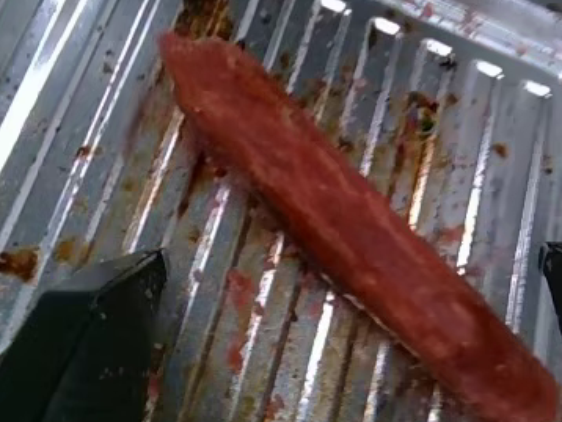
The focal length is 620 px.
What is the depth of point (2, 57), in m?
0.111
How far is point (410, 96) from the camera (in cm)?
14.2
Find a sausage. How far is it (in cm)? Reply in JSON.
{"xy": [250, 126], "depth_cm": 11.2}
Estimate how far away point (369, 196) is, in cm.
11.4
